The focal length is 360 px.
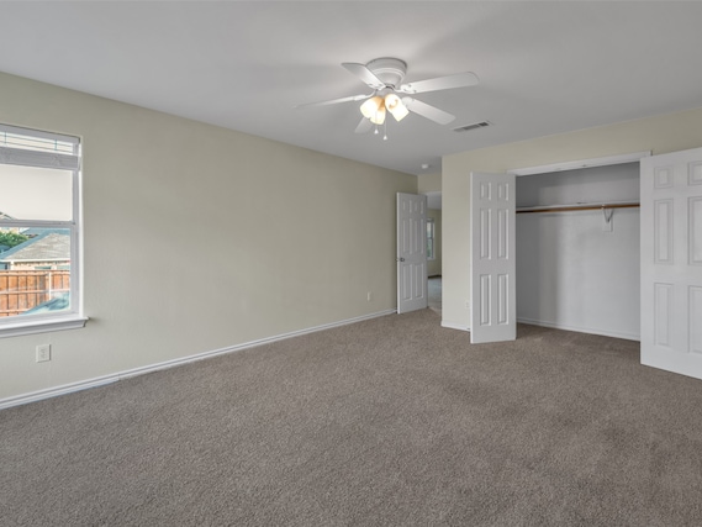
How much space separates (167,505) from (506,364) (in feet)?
9.80

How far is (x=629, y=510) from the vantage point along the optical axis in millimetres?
1591

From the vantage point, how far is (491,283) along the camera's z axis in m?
4.32

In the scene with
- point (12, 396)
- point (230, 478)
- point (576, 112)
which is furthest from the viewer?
point (576, 112)

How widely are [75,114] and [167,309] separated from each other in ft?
5.85

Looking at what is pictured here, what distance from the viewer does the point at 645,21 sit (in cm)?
199

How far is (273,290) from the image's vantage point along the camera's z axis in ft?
14.2

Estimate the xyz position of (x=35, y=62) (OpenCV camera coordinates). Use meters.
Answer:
(-2.13, -1.36, 2.46)

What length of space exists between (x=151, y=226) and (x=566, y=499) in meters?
3.60

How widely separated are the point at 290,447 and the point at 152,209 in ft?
8.11

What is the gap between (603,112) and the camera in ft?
11.1

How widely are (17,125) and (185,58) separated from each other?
1.45 meters

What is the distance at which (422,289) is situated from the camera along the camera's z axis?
20.9ft

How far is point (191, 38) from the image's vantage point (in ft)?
7.13

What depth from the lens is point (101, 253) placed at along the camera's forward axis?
3.07m

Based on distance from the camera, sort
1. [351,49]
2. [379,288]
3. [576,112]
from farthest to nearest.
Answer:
1. [379,288]
2. [576,112]
3. [351,49]

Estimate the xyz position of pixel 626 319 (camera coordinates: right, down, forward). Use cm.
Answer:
(335, 67, 434)

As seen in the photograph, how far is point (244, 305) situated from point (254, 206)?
3.68 feet

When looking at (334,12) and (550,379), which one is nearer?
(334,12)

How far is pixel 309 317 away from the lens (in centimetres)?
473

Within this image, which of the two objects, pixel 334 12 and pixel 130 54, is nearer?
pixel 334 12

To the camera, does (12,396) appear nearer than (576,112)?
Yes

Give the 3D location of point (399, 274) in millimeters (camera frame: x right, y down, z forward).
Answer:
(791, 182, 5877)
